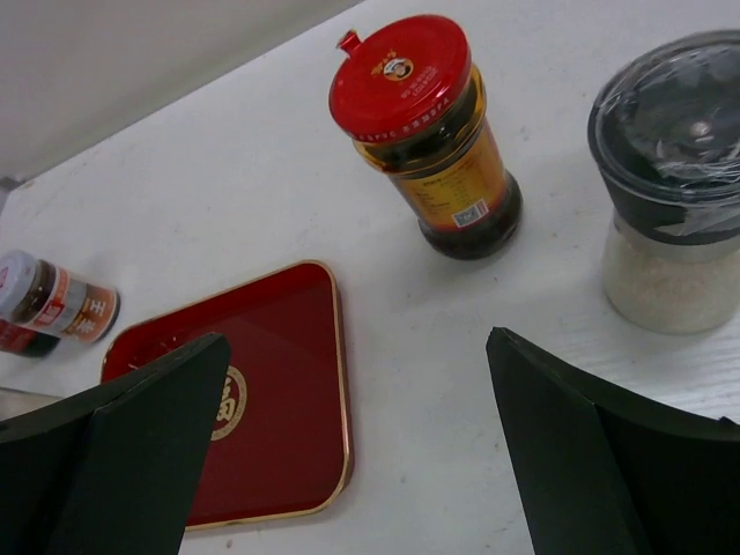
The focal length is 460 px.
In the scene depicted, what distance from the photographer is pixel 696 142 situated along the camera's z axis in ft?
0.432

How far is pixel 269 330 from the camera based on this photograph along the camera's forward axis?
347 mm

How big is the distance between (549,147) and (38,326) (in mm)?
447

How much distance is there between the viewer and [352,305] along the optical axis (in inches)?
12.76

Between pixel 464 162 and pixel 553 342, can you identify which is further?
pixel 553 342

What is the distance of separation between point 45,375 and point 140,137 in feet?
1.009

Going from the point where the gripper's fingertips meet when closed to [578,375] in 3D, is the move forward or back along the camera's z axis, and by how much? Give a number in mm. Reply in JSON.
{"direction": "back", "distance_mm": 49}

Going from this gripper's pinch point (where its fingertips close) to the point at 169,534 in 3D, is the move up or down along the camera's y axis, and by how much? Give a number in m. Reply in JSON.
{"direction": "down", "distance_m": 0.040}

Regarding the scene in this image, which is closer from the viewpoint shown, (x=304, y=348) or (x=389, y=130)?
(x=389, y=130)

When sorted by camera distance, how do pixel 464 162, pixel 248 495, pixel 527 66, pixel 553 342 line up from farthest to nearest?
pixel 527 66, pixel 248 495, pixel 553 342, pixel 464 162

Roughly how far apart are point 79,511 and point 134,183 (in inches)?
21.48

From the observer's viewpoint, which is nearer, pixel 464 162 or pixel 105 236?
pixel 464 162

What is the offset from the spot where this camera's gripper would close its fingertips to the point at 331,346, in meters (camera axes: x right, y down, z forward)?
(-0.023, 0.025, 0.166)

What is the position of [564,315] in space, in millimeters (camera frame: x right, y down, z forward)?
(108, 19, 255)

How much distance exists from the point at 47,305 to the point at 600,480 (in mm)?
453

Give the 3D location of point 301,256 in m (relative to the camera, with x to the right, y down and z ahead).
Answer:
(-0.057, -0.020, 0.366)

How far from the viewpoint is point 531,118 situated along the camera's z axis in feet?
1.040

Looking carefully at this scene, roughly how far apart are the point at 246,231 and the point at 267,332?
109 mm

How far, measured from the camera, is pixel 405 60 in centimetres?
19.4

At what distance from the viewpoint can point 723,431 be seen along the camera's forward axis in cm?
6.5

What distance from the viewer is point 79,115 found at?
63.3cm

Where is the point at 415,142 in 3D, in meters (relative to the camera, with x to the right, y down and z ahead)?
(0.019, -0.060, 0.195)

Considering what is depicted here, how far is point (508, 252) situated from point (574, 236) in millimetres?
39

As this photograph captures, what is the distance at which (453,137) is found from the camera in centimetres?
20.0

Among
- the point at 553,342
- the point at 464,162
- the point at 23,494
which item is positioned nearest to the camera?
the point at 23,494

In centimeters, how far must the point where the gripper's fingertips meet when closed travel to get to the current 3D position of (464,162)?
11.2

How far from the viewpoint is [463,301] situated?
0.940 feet
